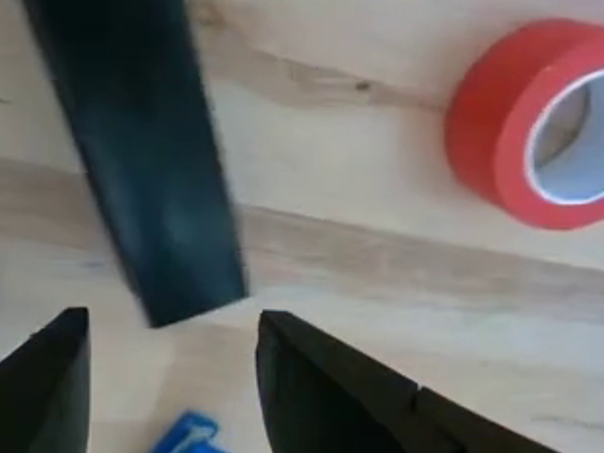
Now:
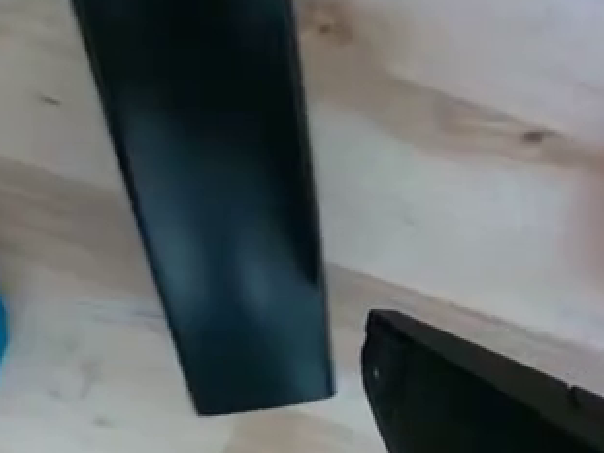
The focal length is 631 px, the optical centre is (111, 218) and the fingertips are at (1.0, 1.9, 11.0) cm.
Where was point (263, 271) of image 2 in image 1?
[186, 217]
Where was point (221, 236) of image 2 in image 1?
[154, 195]
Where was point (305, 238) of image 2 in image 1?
[217, 186]
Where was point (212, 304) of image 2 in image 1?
[147, 250]
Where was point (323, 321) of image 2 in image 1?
[234, 248]
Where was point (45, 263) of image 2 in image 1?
[5, 234]
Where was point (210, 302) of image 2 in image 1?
[145, 249]
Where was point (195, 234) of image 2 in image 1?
[135, 196]
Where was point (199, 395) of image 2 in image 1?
[150, 307]
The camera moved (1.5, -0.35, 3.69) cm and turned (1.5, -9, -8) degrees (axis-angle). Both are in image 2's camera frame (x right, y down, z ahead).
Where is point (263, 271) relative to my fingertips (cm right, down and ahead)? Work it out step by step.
In image 1: (186, 217)
Lens distortion: small
Without the rotation = (186, 217) rotated by (-1.5, 9, 8) degrees = (287, 252)
Parallax in x = 287 - 263 = 24 px
Pixels from centre = 287 - 111 = 176 px
Depth = (focal length · move right - pixels from centre · move ahead) / parallax = (631 · 1.5 - 176 · 3.69) / 24 = (946.5 - 649.44) / 24 = 297.06 / 24 = 12.4 cm
Right of the camera = (x - centre x) · depth / focal length = (263 - 111) · 12.4 / 631 = 3.0 cm
Down from the camera = (y - centre y) · depth / focal length = (271 - 218) · 12.4 / 631 = 1.0 cm
Offset = (right, down, depth) - fingertips = (3.0, 1.0, 12.4) - (1.0, 1.9, 11.0) = (2.0, -0.9, 1.4) cm
Would closing now pinch that exact spot? no
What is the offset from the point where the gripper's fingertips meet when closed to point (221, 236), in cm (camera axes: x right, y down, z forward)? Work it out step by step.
In image 1: (154, 195)
Lens distortion: small
Without the rotation = (154, 195) rotated by (-1.5, 9, 8) degrees = (257, 225)
Parallax in x = 257 - 221 = 36 px
Pixels from centre = 257 - 111 = 146 px
Depth = (focal length · move right - pixels from centre · move ahead) / parallax = (631 · 1.5 - 146 · 3.69) / 36 = (946.5 - 538.74) / 36 = 407.76 / 36 = 11.3 cm
Right of the camera = (x - centre x) · depth / focal length = (221 - 111) · 11.3 / 631 = 2.0 cm
Down from the camera = (y - centre y) · depth / focal length = (236 - 218) · 11.3 / 631 = 0.3 cm
Offset = (right, down, depth) - fingertips = (2.0, 0.3, 11.3) - (1.0, 1.9, 11.0) = (1.0, -1.6, 0.3) cm
Would closing now pinch that exact spot? maybe
